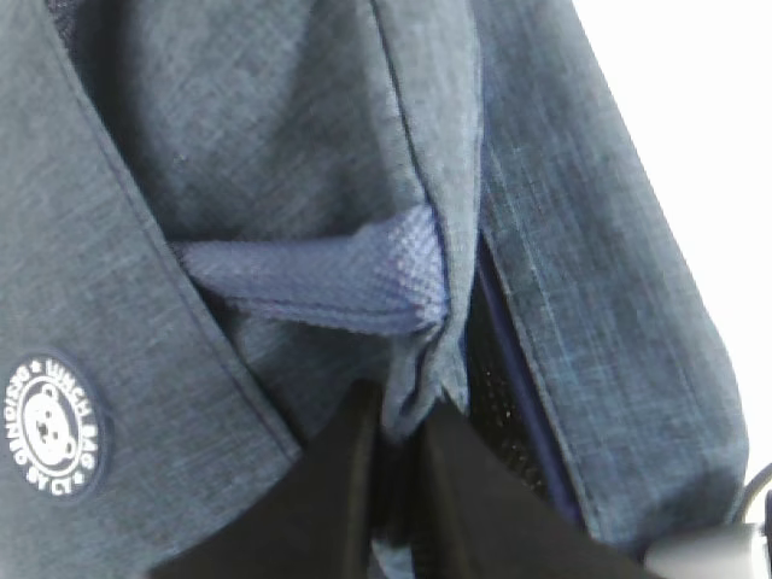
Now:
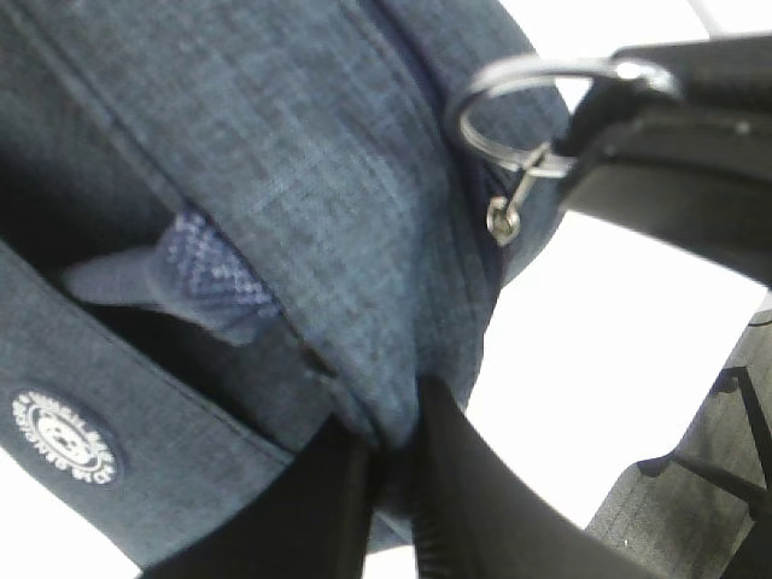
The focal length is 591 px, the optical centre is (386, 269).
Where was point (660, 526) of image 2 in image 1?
out of view
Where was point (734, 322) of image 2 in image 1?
out of view
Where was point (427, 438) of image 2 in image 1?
on the gripper
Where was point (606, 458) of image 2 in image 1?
out of view
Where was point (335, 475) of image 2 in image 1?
on the gripper
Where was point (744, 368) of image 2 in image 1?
out of view
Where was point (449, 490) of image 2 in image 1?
on the gripper
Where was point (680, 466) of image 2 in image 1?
out of view
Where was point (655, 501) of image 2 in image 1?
out of view
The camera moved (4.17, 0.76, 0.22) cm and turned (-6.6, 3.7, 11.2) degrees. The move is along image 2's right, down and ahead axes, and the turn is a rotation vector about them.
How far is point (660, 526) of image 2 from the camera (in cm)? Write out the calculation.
Match in image 1: out of view, so can't triangulate
Estimated depth ~ 137.0 cm
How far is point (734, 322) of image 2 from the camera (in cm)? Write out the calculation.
Match in image 1: out of view, so can't triangulate
Estimated depth ~ 46.4 cm
